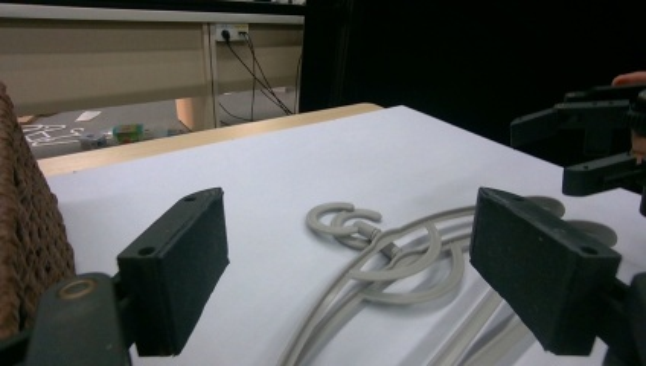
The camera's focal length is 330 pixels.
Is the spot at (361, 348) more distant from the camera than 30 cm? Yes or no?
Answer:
No.
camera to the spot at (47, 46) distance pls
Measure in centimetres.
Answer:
Approx. 126.4 cm.
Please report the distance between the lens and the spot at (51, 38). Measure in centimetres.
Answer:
Approx. 125.9 cm.
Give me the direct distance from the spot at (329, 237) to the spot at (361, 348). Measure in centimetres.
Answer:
Approx. 11.9 cm.
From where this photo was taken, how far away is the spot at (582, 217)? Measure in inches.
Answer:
Approx. 15.8 in.
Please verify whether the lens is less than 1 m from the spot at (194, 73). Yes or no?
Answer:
No.
